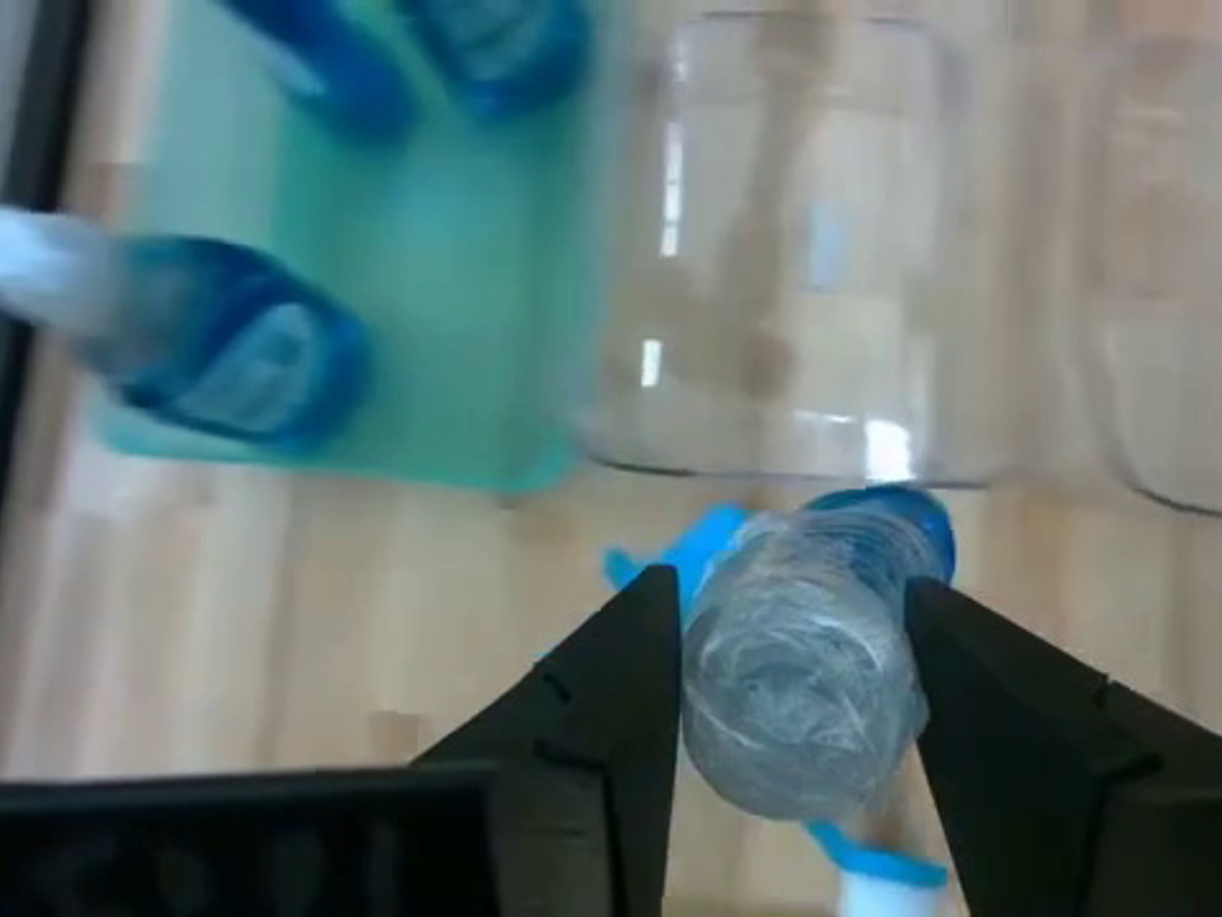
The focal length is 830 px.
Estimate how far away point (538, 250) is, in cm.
39.1
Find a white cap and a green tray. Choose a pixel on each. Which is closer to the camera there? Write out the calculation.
White cap: pixel (29, 255), depth ≈ 22.3 cm
Green tray: pixel (436, 227), depth ≈ 39.4 cm
Compare the depths: 22.3 < 39.4
Closer: white cap
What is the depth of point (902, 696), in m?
0.09
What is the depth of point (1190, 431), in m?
0.37
